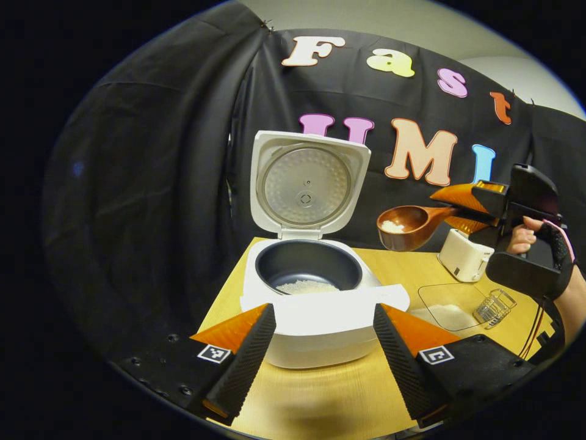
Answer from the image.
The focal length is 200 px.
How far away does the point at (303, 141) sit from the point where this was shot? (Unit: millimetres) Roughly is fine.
333mm
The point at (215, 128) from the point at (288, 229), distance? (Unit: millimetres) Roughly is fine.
536mm
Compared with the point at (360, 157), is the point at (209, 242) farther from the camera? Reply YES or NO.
YES
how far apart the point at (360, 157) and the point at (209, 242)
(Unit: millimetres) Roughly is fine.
655mm
